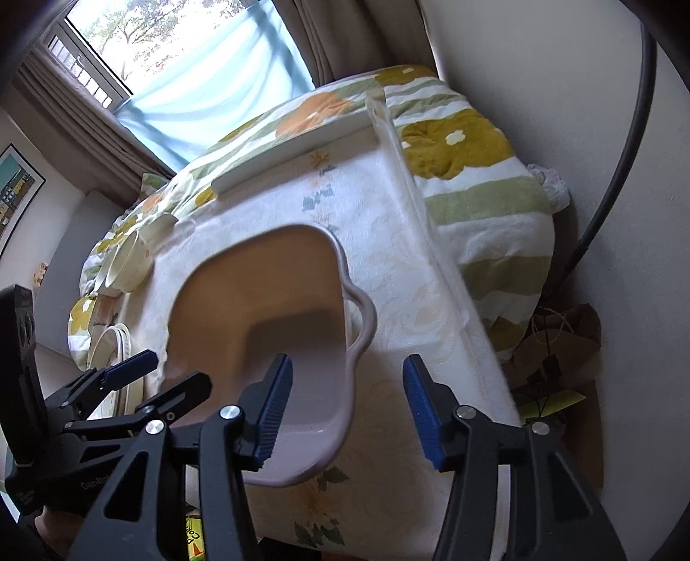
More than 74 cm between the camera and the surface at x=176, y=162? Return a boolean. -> True
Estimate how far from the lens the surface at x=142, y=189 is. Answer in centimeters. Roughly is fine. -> 128 cm
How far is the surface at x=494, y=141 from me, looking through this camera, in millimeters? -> 405 mm
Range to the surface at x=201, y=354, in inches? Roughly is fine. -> 7 in
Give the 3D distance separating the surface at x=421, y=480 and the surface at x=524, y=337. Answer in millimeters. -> 489 mm
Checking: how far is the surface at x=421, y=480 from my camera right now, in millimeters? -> 115 mm
